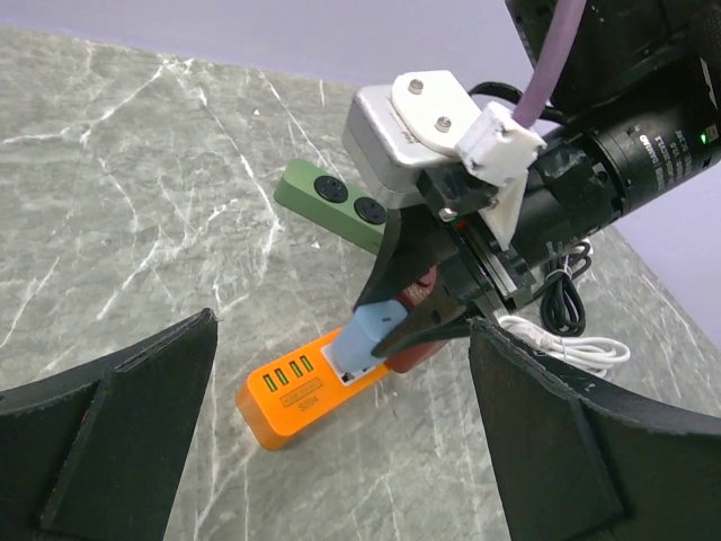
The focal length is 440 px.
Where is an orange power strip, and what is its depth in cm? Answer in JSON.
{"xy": [299, 388], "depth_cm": 30.0}
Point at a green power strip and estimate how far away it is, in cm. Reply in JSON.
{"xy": [309, 192], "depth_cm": 42.7}
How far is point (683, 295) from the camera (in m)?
0.715
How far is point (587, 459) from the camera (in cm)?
7.3
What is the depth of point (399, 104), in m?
0.151
